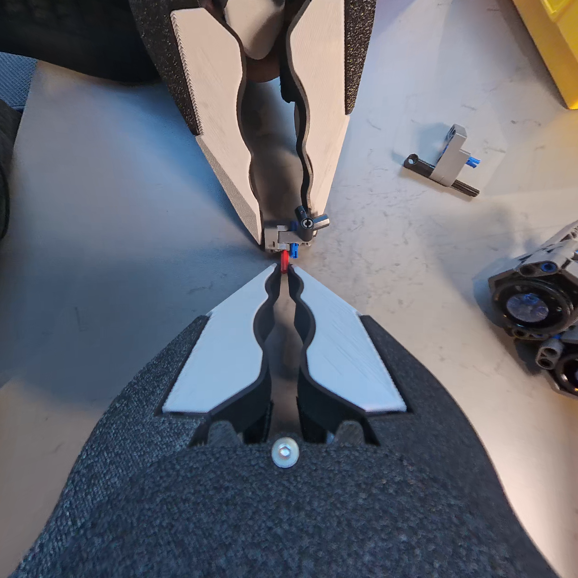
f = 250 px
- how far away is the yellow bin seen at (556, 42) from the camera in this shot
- I'd estimate 7.8 in.
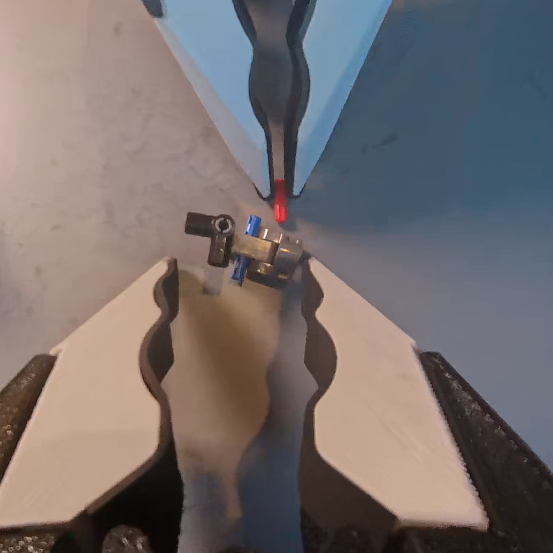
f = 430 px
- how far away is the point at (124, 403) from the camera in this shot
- I'd estimate 3.1 in.
